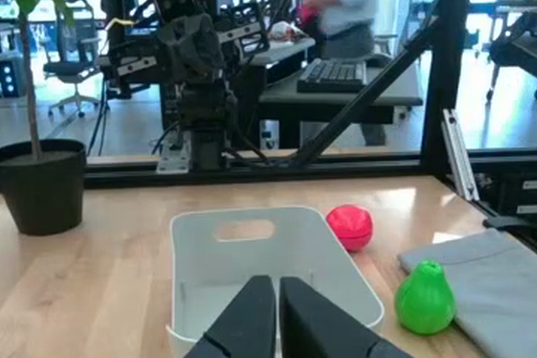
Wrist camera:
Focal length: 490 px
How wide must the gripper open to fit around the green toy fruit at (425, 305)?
That'd be about 4.5 cm.

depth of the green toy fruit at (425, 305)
The camera is 38.6 cm from the green toy fruit at (425, 305).

